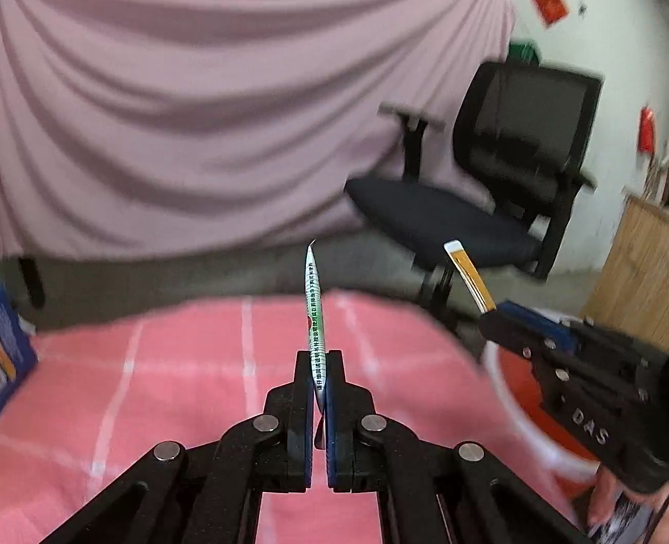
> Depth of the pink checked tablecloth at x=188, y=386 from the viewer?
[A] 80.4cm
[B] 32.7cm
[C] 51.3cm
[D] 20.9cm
[D] 20.9cm
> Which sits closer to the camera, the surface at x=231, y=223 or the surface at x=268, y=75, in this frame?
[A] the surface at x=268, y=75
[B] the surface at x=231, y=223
[A] the surface at x=268, y=75
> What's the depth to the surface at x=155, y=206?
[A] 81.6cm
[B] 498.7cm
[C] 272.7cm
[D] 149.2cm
[A] 81.6cm
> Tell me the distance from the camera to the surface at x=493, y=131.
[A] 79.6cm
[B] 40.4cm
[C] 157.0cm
[A] 79.6cm
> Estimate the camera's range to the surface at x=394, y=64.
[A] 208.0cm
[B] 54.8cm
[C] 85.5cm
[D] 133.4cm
[C] 85.5cm
